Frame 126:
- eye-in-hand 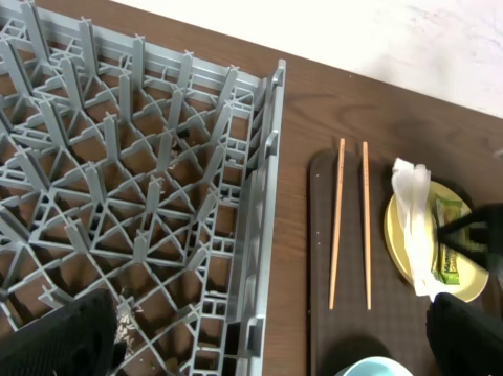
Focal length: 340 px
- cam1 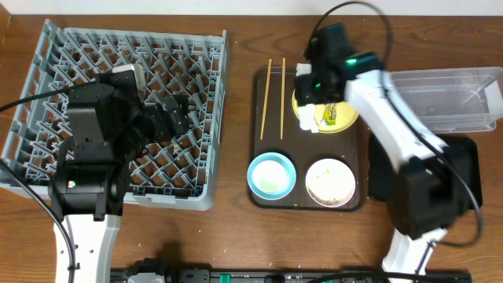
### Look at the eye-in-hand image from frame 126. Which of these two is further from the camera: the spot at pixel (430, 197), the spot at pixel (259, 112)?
the spot at pixel (430, 197)

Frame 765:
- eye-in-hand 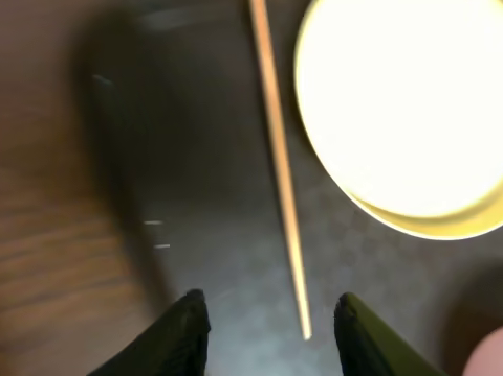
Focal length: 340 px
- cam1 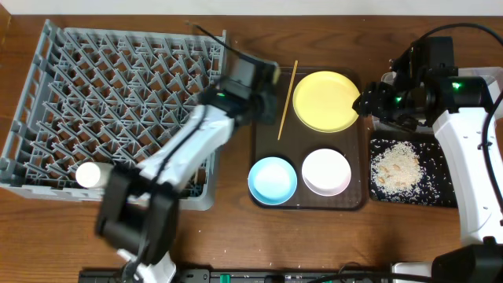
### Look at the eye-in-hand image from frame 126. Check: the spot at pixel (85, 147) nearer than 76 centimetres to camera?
yes

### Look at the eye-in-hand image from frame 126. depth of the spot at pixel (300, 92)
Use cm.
54.0 centimetres

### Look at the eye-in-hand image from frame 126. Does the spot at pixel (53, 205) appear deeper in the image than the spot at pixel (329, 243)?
no

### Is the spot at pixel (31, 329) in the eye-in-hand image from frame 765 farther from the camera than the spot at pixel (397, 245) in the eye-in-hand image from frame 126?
no

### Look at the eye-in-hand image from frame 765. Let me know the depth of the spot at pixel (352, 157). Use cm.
21.0 centimetres

